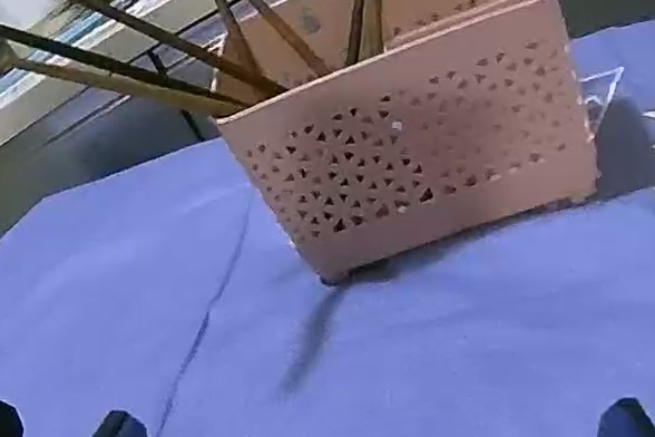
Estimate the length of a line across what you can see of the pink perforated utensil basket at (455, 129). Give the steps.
True span ≈ 15.5 cm
Opposite edges: (237, 158), (568, 48)
Apparent span = √((568 - 237)² + (158 - 48)²) = 349 px
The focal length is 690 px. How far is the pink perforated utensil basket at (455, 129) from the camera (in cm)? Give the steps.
Distance from the camera = focal length × true span / apparent span = 690 × 15.5 / 349 = 30.6 cm
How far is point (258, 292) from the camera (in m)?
0.370
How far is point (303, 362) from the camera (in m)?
0.315
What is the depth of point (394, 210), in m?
0.324
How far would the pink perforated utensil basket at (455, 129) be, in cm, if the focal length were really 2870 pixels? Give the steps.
Distance from the camera = focal length × true span / apparent span = 2870 × 15.5 / 349 = 127.5 cm
